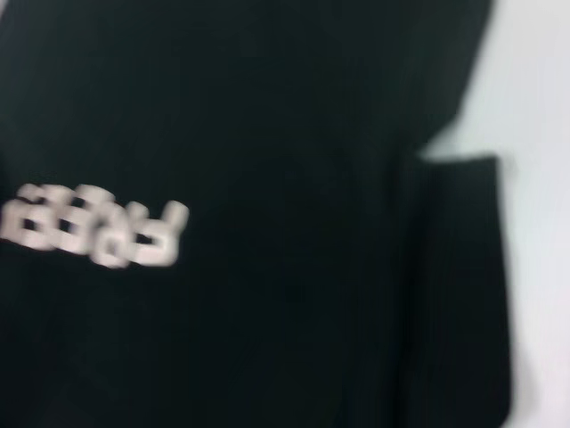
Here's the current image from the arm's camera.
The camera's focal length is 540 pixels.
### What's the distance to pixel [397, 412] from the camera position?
Pixel [397, 412] sits about 10.7 inches away.

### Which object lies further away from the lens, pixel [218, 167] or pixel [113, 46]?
Pixel [113, 46] is more distant.

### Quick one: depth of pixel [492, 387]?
Maybe 10.2 inches.

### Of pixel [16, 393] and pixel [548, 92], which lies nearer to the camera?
The closer one is pixel [548, 92].

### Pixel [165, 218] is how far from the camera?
About 15.0 inches.

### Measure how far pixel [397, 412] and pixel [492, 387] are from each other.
About 1.9 inches, straight-line.

